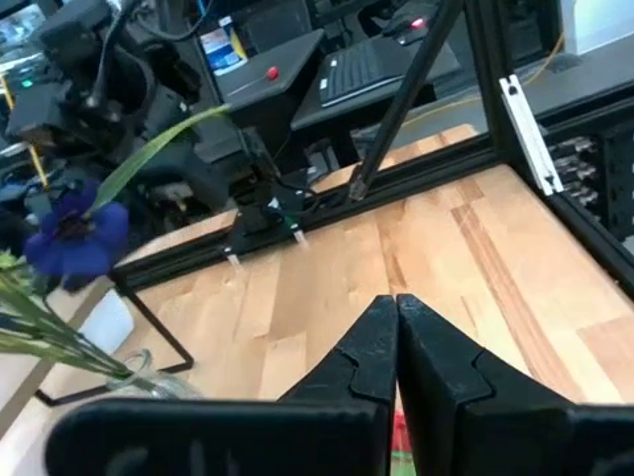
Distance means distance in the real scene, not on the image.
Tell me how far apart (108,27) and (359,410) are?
1.230 ft

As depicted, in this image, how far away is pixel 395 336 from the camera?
81 millimetres

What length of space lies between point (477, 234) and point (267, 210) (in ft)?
0.986

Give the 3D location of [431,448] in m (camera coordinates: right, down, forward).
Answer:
(0.020, 0.036, 0.071)

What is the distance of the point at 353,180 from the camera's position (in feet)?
1.965

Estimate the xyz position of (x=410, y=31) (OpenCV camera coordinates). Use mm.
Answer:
(256, -565, 1156)

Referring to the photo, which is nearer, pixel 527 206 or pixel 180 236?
pixel 527 206

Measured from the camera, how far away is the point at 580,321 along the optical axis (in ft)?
1.090

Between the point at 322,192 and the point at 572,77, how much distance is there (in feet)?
8.726

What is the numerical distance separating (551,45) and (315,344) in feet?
10.992

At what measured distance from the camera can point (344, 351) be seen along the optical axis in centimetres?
7.4

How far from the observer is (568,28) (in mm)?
2775

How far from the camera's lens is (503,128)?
1.776 feet

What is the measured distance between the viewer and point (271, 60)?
1.207m

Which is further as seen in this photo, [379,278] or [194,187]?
[379,278]

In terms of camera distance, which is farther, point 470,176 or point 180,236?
point 180,236

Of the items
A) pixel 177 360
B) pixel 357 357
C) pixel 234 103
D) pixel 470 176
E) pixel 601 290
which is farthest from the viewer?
pixel 234 103

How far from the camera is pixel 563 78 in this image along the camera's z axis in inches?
102.63

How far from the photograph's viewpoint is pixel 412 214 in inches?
22.06

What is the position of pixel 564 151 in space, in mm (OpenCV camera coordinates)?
(341, -119, 566)

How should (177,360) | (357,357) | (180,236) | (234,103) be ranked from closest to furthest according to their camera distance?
(357,357) < (177,360) < (180,236) < (234,103)

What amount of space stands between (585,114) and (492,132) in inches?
4.99

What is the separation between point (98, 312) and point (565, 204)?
57.4 cm
